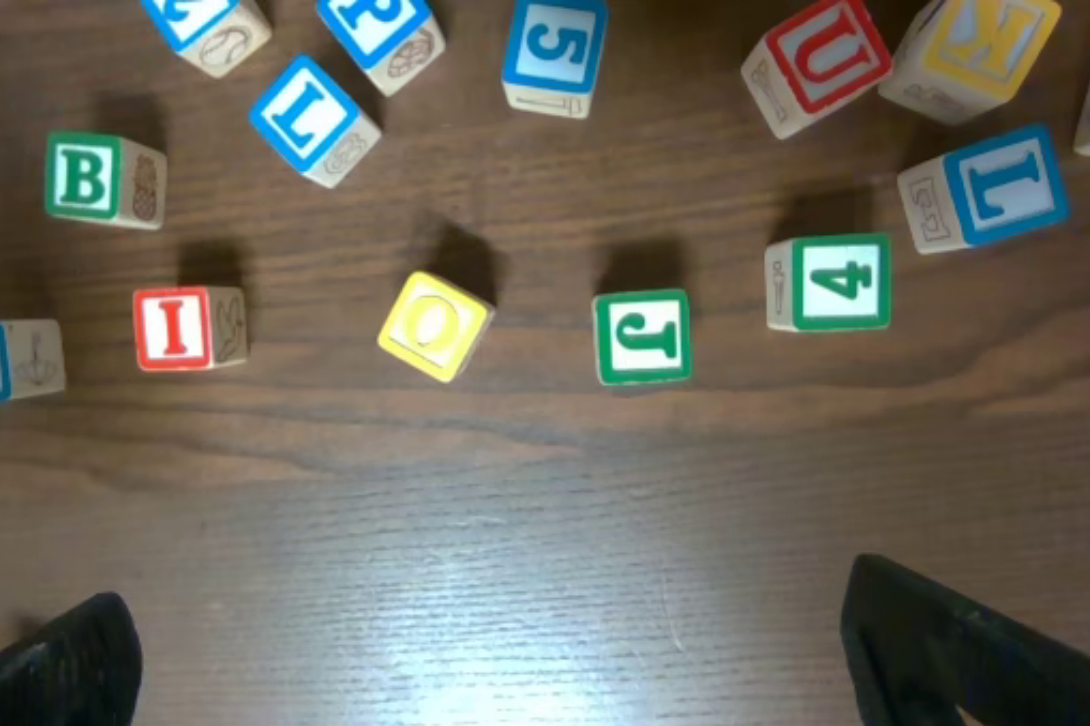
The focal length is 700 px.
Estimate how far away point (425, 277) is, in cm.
23.7
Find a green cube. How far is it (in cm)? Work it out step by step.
Pixel: (106, 174)
Endpoints: (100, 223), (111, 138)
Span in pixels = √((111 − 100)² + (223 − 138)²) = 86 px
Physical span ≈ 3.0 cm
Depth = focal length × physical span ÷ span in pixels = 700 × 3.0 ÷ 86 = 24.4 cm
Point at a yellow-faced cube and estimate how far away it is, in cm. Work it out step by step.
Pixel: (440, 318)
Endpoints: (394, 304), (473, 348)
Span in pixels = √((473 − 394)² + (348 − 304)²) = 90 px
Physical span ≈ 3.1 cm
Depth = focal length × physical span ÷ span in pixels = 700 × 3.1 ÷ 90 = 24.1 cm
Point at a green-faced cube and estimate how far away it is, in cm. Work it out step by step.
Pixel: (829, 277)
Endpoints: (826, 238), (832, 330)
Span in pixels = √((832 − 826)² + (330 − 238)²) = 92 px
Physical span ≈ 2.9 cm
Depth = focal length × physical span ÷ span in pixels = 700 × 2.9 ÷ 92 = 22.1 cm
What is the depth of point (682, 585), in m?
0.266
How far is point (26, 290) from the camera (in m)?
0.291
